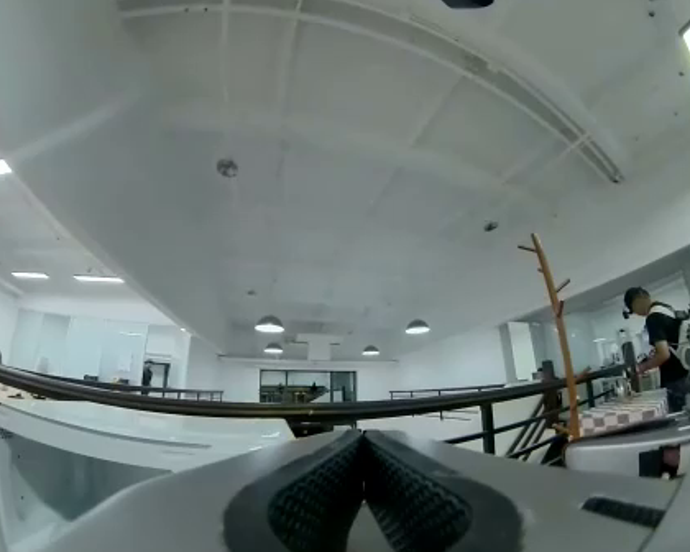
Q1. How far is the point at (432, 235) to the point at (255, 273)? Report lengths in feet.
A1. 10.7 feet

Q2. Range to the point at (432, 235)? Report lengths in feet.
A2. 13.2 feet

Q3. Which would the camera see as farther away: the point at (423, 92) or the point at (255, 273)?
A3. the point at (255, 273)

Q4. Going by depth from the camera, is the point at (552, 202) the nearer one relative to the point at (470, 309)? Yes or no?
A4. yes

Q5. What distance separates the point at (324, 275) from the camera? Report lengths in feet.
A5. 16.0 feet

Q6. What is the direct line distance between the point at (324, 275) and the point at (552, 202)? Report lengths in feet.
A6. 13.7 feet

